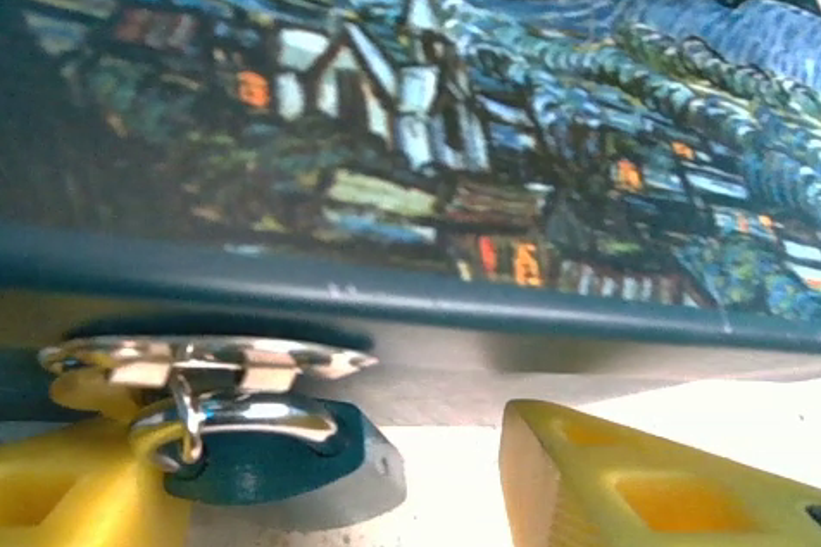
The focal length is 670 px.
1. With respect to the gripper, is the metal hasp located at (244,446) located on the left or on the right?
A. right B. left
B
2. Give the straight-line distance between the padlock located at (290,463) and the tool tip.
0.023 m
